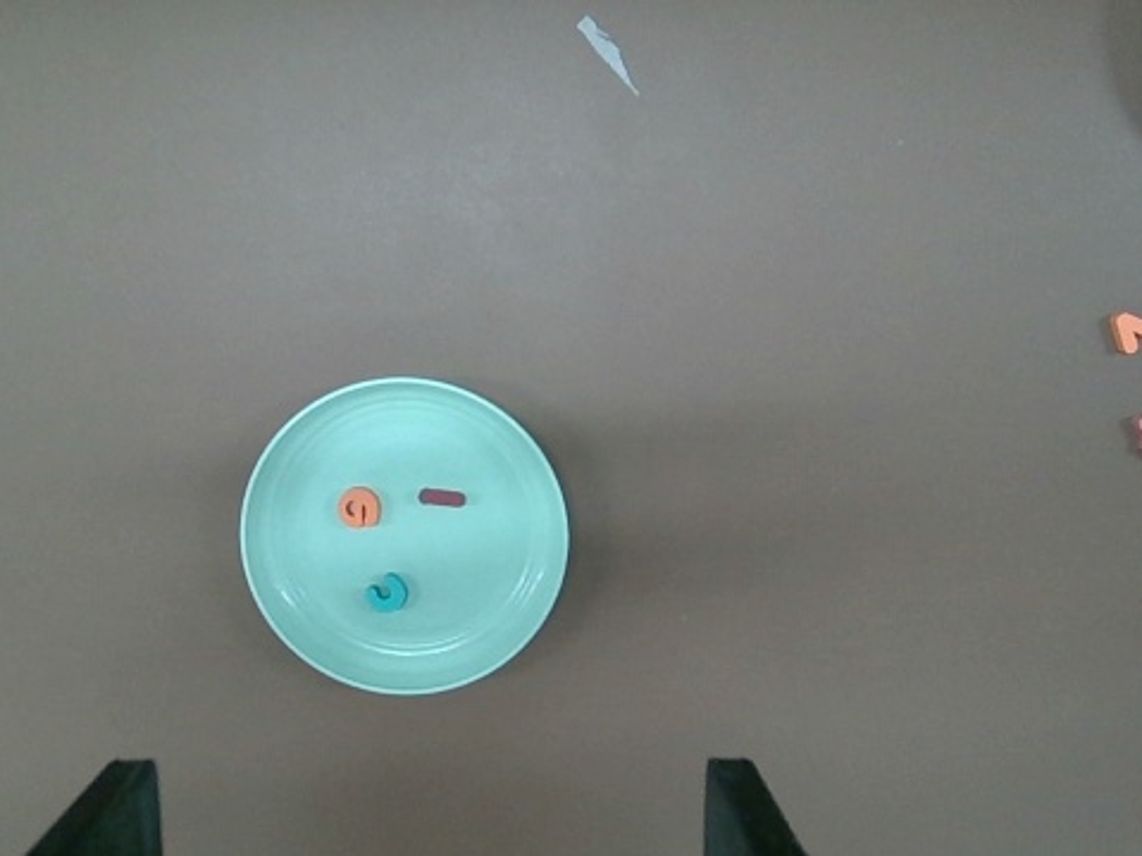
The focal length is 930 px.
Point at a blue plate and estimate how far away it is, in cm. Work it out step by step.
Position in the image: (478, 563)
Edges: (241, 536), (568, 536)
Span in the image = 568 - 241 = 327 px
Actual span ≈ 19.7 cm
Distance from the camera = focal length × actual span / span in the image = 930 × 19.7 / 327 = 56.0 cm
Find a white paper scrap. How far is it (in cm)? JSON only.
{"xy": [590, 27], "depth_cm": 53.9}
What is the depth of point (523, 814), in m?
0.612
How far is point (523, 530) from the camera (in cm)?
57.5
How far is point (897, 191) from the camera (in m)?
0.552
